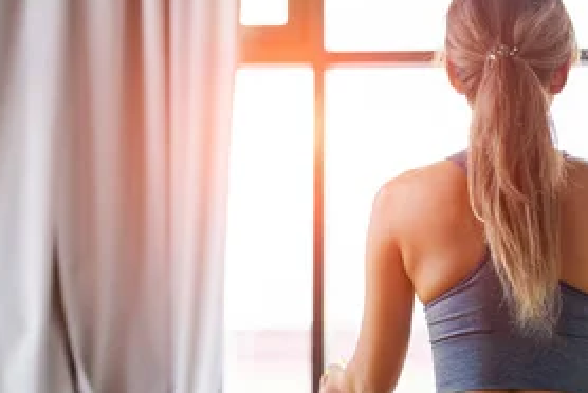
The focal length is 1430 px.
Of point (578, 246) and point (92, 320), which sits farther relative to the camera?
point (92, 320)

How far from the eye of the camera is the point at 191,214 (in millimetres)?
3877

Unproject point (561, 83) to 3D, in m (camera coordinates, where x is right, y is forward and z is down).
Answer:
(0.35, 1.87, -0.15)

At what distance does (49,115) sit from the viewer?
3887 mm

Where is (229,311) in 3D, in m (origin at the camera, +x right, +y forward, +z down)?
(-0.18, 4.05, 0.33)

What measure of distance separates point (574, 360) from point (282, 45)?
2406 millimetres

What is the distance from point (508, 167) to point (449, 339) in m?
0.24

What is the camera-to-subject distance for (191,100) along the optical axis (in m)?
3.90

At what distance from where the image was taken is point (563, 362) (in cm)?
180

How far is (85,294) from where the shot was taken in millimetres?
3908

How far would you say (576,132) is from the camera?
403 cm

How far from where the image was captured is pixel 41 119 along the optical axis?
389 centimetres

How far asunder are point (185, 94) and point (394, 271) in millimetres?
2105

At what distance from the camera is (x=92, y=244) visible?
12.9 ft

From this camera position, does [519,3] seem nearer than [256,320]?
Yes

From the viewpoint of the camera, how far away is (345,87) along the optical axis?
13.5 ft

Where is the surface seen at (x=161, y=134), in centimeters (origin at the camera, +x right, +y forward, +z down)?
(-36, 392, -17)

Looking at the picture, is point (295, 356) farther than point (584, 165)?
Yes

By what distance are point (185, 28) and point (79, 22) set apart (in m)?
0.30

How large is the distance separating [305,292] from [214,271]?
32cm

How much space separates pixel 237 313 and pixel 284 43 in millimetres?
784
